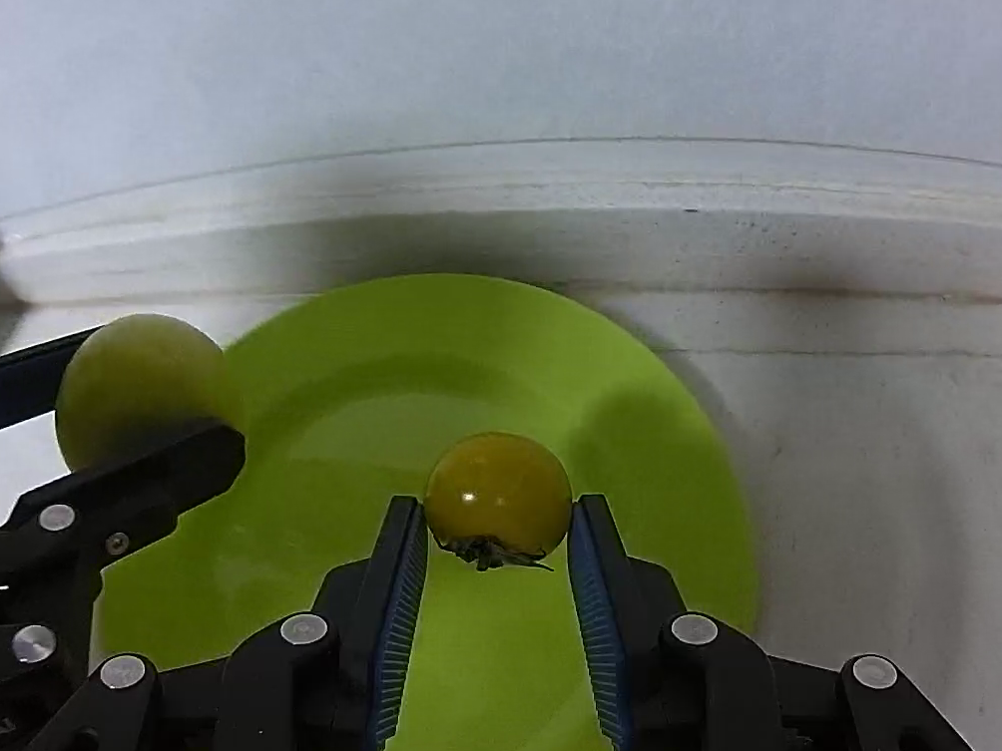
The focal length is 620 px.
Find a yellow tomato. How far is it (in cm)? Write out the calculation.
Location: (498, 485)
Edges: (424, 507), (572, 492)
Size in pixels = √((572 - 424)² + (507 - 492)²) = 149 px
Real size ≈ 3.0 cm
Depth = focal length · real size / size in pixels = 620 · 3.0 / 149 = 12.5 cm
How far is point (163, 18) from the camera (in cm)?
17.4
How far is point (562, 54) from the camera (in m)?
0.18
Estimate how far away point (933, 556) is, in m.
0.16
